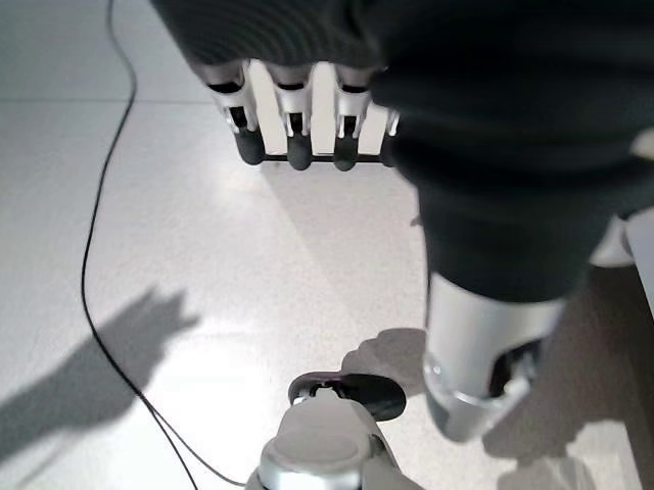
(1) how far the floor at (152, 255) from the surface at (128, 25)
Tell me briefly.
Solution: Around 596 mm, point to point.
(2) how far the surface at (559, 418) from the surface at (22, 88)
Tell me briefly.
Solution: Around 1250 mm, point to point.
(3) how far the surface at (347, 264) from the surface at (24, 287)
Tell me briefly.
Solution: Around 588 mm, point to point.
(4) how far the surface at (181, 357) from the surface at (395, 250)
Tell me briefly.
Solution: Around 427 mm, point to point.
(5) Is the floor at (152, 255) further back in the scene than the surface at (128, 25)? True or false?
Solution: false
